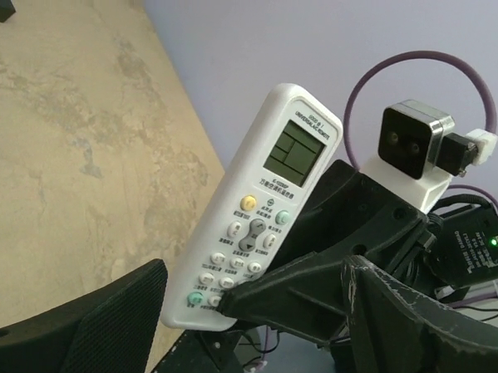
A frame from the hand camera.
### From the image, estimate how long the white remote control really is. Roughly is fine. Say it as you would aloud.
Thirteen centimetres

